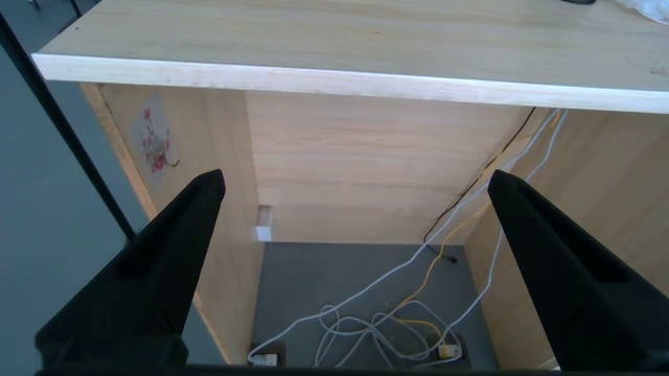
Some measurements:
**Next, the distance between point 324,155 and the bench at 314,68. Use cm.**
Roughly 71.8 centimeters.

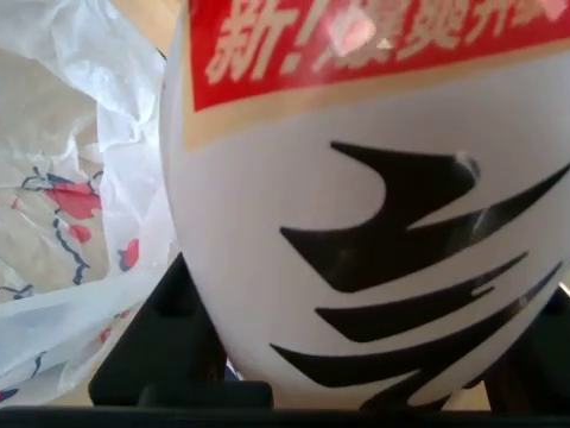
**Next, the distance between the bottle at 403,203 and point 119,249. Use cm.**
Roughly 27.4 centimeters.

